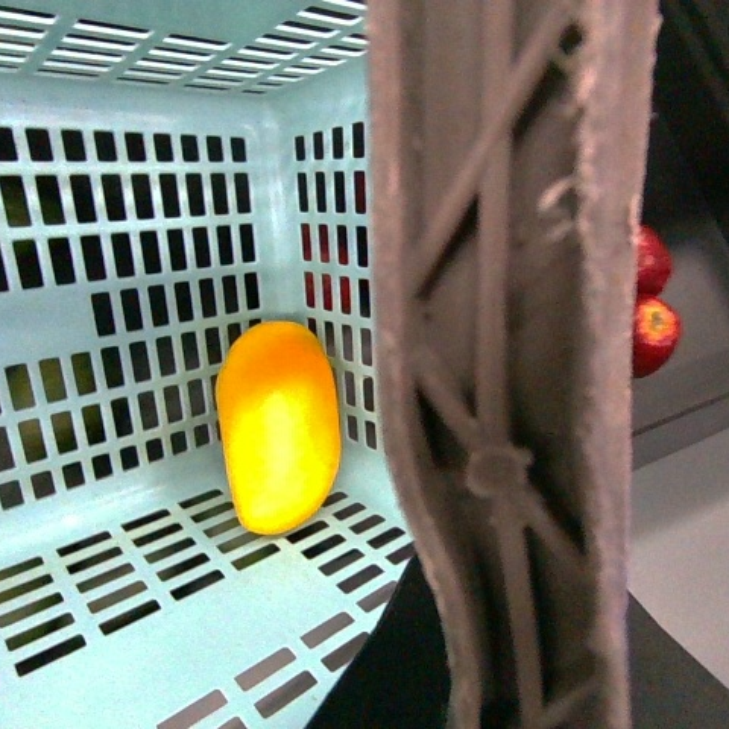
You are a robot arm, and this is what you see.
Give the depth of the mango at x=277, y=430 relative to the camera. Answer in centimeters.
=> Close to 29.3 centimeters.
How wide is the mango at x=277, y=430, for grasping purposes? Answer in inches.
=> My estimate is 2.3 inches.
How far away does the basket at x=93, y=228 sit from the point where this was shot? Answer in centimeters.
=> I'd estimate 27.8 centimeters.
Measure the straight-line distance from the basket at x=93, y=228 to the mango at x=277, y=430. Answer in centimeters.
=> I'd say 12.6 centimeters.
